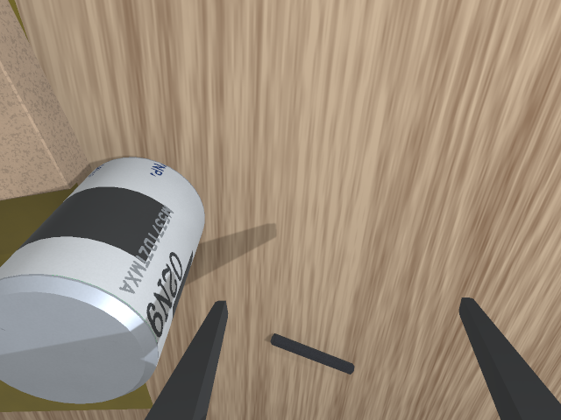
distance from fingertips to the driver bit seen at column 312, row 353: 17.6 centimetres
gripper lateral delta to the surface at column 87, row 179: 13.2 centimetres left
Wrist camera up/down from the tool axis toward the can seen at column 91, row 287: Up
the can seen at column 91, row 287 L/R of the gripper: Left
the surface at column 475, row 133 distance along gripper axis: 10.5 centimetres
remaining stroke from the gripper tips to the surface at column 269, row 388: 10.0 centimetres
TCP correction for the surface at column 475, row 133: 8.1 centimetres right / 3.2 centimetres up
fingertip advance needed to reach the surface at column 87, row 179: 7.4 centimetres
